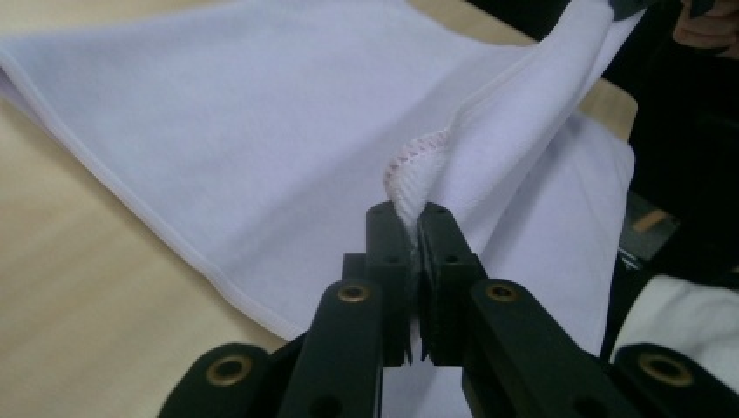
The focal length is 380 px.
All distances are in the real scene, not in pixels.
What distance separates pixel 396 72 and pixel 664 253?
1.389 ft

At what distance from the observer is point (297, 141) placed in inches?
10.31

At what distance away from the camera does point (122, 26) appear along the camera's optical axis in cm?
29.2

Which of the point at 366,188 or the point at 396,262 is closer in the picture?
the point at 396,262

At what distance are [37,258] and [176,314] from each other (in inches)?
2.72

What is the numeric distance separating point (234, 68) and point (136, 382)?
0.231 meters

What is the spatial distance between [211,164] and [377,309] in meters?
0.197

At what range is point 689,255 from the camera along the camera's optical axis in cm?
46.0

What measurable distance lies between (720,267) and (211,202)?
559 millimetres

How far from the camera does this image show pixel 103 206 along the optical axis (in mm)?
196

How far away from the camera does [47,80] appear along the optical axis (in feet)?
0.785

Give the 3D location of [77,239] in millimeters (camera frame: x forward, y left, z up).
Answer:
(182, 142, -15)

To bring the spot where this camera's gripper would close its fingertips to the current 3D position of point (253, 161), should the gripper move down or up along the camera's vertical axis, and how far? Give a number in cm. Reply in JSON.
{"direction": "up", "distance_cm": 3.8}

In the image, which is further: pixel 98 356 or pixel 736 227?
pixel 736 227

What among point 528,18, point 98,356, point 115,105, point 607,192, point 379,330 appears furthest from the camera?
point 528,18

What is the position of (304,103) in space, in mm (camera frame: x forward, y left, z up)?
(290, 50, 81)

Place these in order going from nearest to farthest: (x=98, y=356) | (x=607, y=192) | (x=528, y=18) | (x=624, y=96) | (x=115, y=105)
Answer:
(x=98, y=356) → (x=115, y=105) → (x=607, y=192) → (x=624, y=96) → (x=528, y=18)

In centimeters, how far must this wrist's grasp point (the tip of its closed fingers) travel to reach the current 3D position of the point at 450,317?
4.1

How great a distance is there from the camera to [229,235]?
20.3 cm

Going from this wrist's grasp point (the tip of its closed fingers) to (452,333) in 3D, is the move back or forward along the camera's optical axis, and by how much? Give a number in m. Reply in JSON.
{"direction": "back", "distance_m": 0.037}

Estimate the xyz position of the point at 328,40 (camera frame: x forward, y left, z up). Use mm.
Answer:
(359, 39, 161)

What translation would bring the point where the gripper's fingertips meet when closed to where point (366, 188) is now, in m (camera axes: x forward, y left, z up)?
(0.137, 0.011, 0.021)

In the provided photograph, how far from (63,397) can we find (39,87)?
0.195 meters

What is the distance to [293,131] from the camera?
268 mm

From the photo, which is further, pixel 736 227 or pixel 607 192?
pixel 736 227

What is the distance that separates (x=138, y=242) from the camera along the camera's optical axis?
0.619ft

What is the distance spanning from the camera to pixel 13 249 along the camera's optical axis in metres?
0.172
